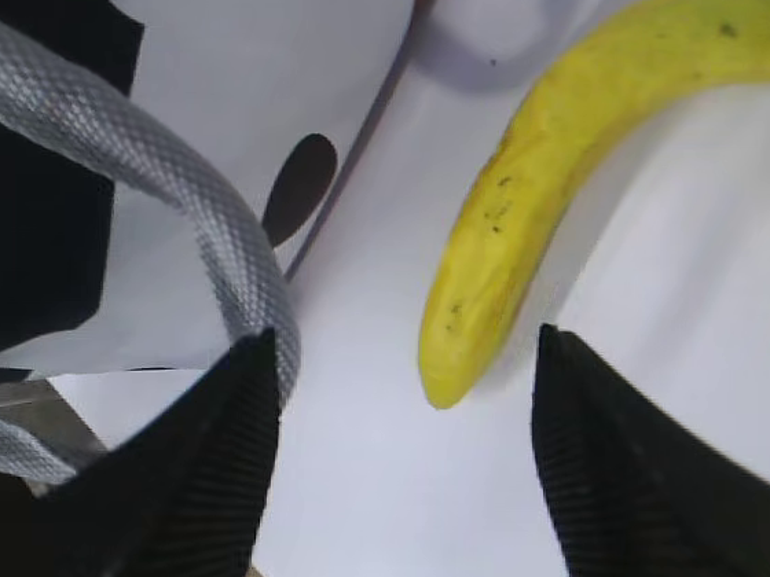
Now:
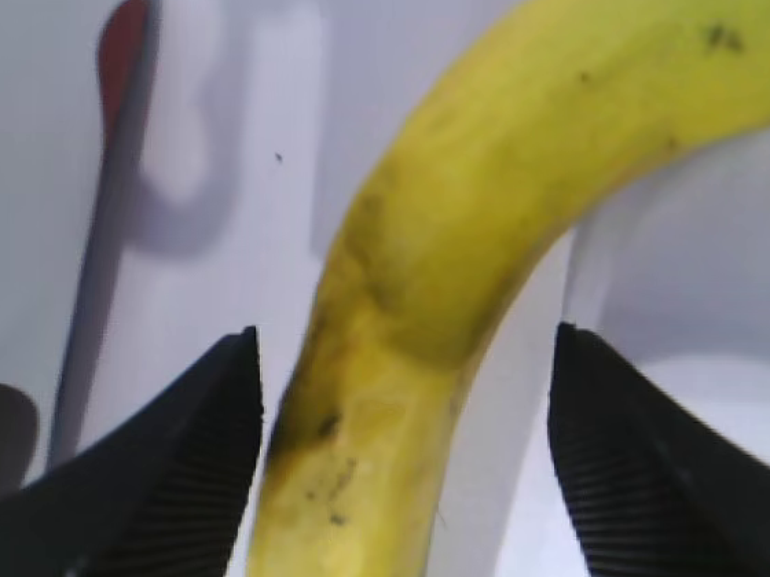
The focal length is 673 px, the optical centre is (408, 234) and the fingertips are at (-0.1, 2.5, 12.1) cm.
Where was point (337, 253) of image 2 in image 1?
[523, 108]
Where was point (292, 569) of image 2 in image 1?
[468, 251]
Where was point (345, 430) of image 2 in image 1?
[510, 186]
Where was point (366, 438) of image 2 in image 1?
[520, 192]
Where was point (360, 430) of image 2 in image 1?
[518, 188]
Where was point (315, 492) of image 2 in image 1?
[489, 214]
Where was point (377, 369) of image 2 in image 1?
[531, 162]
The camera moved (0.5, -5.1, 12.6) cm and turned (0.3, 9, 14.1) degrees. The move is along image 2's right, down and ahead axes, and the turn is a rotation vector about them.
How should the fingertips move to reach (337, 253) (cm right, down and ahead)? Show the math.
Match in image 1: (523, 108)
Lens distortion: small
With the camera's turn undone = (523, 108) rotated by (-0.3, -9, -14.1) degrees = (384, 102)
Shift in y = 102 - 253 = -151 px
Pixels from centre = 102 - 234 = -132 px
Depth = (focal length · move down - pixels from centre · move ahead) / shift = (673 · (-5.1) - (-132) · 12.6) / (-151) = (-3432.3 - (-1663.2)) / (-151) = -1769.1 / (-151) = 11.7 cm
Right of the camera = (x - centre x) · depth / focal length = (337 - 408) · 11.7 / 673 = -1.2 cm
Down from the camera = (y - centre y) · depth / focal length = (253 - 234) · 11.7 / 673 = 0.3 cm
From the fingertips = (right, down, depth) - fingertips = (-1.2, 0.3, 11.7) - (-0.1, 2.5, 12.1) = (-1.1, -2.2, -0.4) cm
Is that point where the fingertips would close? no
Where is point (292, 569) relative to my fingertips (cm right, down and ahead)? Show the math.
Match in image 1: (468, 251)
Lens distortion: small
With the camera's turn undone = (468, 251) rotated by (-0.3, -9, -14.1) degrees = (366, 252)
Shift in y = 252 - 569 = -317 px
Pixels from centre = 252 - 234 = 18 px
Depth = (focal length · move down - pixels from centre · move ahead) / shift = (673 · (-5.1) - 18 · 12.6) / (-317) = (-3432.3 - 226.8) / (-317) = -3659.1 / (-317) = 11.5 cm
Right of the camera = (x - centre x) · depth / focal length = (292 - 408) · 11.5 / 673 = -2.0 cm
Down from the camera = (y - centre y) · depth / focal length = (569 - 234) · 11.5 / 673 = 5.7 cm
From the fingertips = (right, down, depth) - fingertips = (-2.0, 5.7, 11.5) - (-0.1, 2.5, 12.1) = (-1.9, 3.2, -0.6) cm
Is that point where the fingertips would close? no
